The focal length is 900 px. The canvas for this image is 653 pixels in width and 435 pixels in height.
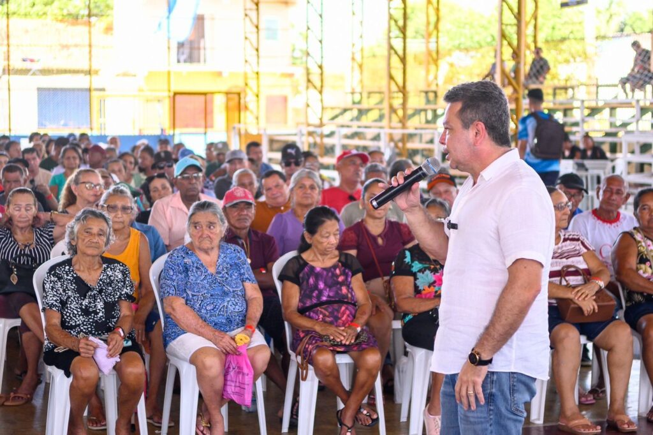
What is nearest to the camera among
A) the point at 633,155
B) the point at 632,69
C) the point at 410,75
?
the point at 633,155

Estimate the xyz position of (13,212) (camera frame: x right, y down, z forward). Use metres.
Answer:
(-1.63, -0.03, 4.69)

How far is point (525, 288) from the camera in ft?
7.23

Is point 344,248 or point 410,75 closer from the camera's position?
point 344,248

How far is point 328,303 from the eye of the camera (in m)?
4.35

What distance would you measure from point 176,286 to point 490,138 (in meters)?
2.20

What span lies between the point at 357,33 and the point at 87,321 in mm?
27618

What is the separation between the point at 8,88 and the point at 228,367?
1244 cm

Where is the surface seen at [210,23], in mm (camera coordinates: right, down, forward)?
(-3661, -6088, 28359)

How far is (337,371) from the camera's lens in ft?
13.5

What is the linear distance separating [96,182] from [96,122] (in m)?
17.4

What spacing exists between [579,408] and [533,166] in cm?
317

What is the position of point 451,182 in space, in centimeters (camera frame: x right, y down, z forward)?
(80, -22, 575)

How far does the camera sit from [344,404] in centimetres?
420

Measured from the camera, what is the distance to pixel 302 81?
100.0ft

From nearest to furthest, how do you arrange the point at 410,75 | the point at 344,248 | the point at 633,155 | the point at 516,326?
1. the point at 516,326
2. the point at 344,248
3. the point at 633,155
4. the point at 410,75

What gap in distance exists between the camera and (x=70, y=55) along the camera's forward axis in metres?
25.8

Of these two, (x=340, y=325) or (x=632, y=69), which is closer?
(x=340, y=325)

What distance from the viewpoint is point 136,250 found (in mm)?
4559

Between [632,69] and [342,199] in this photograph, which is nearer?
[342,199]

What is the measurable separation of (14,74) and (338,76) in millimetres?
13475

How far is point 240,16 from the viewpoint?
28.6 meters

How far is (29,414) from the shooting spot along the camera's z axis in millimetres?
4477
